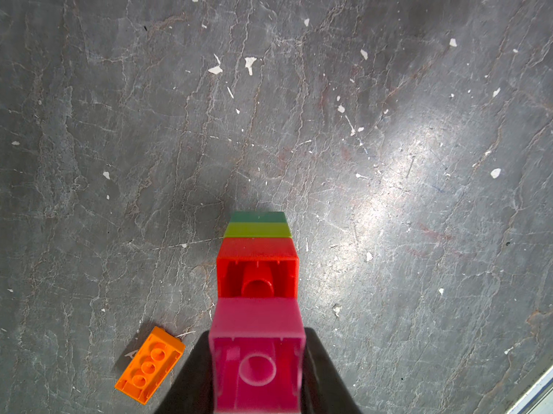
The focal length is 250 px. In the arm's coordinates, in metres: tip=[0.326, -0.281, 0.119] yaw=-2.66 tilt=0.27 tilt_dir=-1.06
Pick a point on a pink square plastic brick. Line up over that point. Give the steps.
Pink square plastic brick: pixel (257, 331)
Where the gripper would land: (257, 347)
Offset right in the image ≈ -0.001 m
Offset up in the image ≈ 0.018 m
Image right, in the arm's axes = (cos(yaw), sin(yaw)) = (cos(-2.66), sin(-2.66)) = (-0.886, -0.463)
Image up, in the arm's axes = (-sin(yaw), cos(yaw)) = (0.463, -0.886)
Move = offset right × image right + offset up × image up = -0.001 × (-0.886, -0.463) + 0.018 × (0.463, -0.886) = (0.009, -0.015) m
Goal = tip + move = (0.326, -0.281) + (0.009, -0.015) = (0.335, -0.296) m
Length of the move = √(0.009² + (-0.015)²) = 0.017 m
Lined up before the move (within 0.02 m)? 0.017 < 0.02, so yes
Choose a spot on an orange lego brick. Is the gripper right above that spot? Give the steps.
Orange lego brick: pixel (160, 353)
Where the gripper would land: (257, 347)
Offset right in the image ≈ -0.087 m
Offset up in the image ≈ -0.090 m
Image right, in the arm's axes = (cos(yaw), sin(yaw)) = (cos(-2.66), sin(-2.66)) = (-0.886, -0.463)
Image up, in the arm's axes = (-sin(yaw), cos(yaw)) = (0.463, -0.886)
Move = offset right × image right + offset up × image up = -0.087 × (-0.886, -0.463) + (-0.090) × (0.463, -0.886) = (0.035, 0.120) m
Goal = tip + move = (0.326, -0.281) + (0.035, 0.120) = (0.361, -0.161) m
Length of the move = √(0.035² + 0.120²) = 0.125 m
Lined up (within 0.02 m)? 0.125 ≥ 0.02, so no
